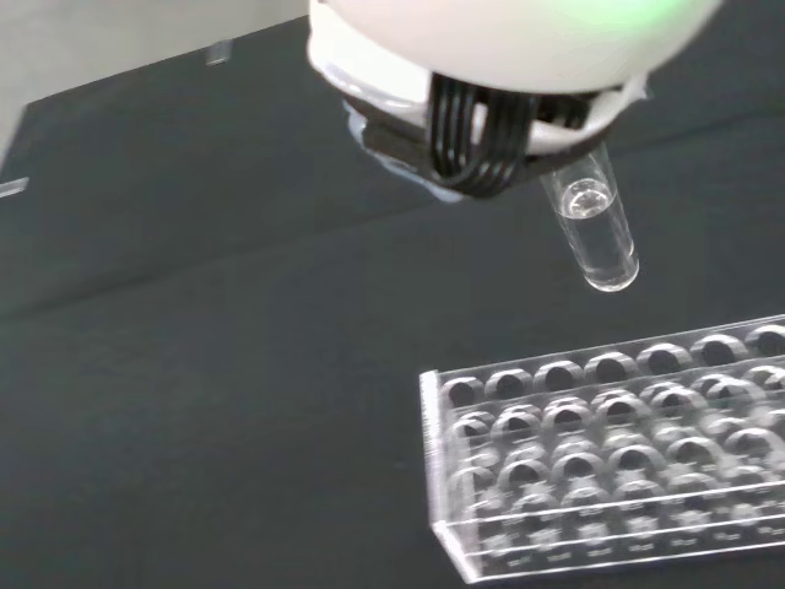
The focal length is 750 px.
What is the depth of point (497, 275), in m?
0.498
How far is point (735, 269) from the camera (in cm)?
45.1
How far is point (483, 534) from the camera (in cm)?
38.8
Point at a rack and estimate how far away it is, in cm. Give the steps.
Location: (613, 443)
Edge pixels: (598, 347), (624, 564)
Size in the image = √((624 - 598)² + (564 - 347)²) = 219 px
Physical size ≈ 11.3 cm
Depth = focal length · physical size / size in the image = 750 · 11.3 / 219 = 38.7 cm
